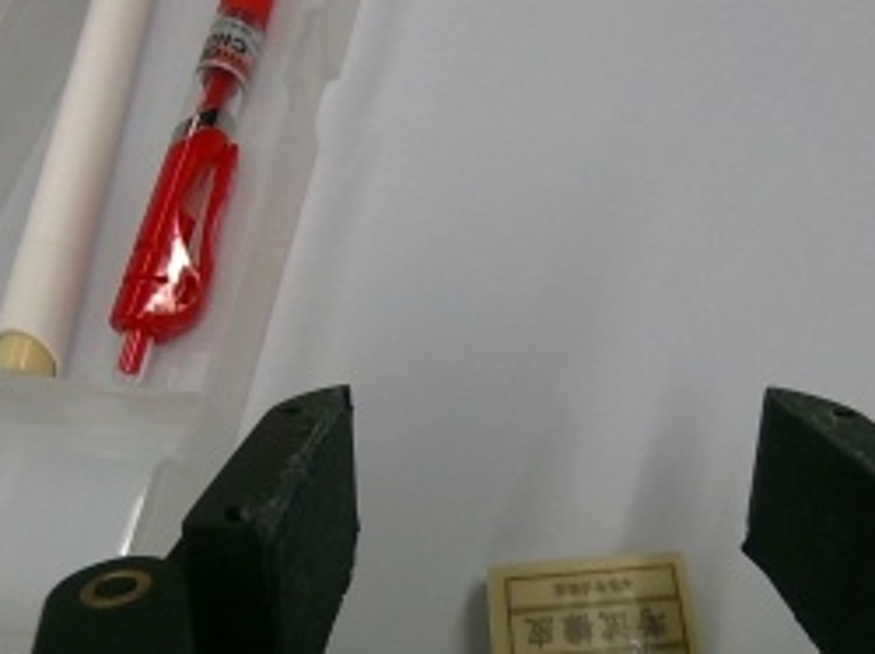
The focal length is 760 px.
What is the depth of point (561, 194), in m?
0.171
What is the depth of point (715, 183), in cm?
17.1
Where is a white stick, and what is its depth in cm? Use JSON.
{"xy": [43, 288], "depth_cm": 15.0}
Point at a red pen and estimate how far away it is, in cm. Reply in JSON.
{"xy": [166, 278], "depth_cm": 15.2}
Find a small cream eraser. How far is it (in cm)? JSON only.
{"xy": [596, 641], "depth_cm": 12.0}
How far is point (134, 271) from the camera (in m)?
0.151
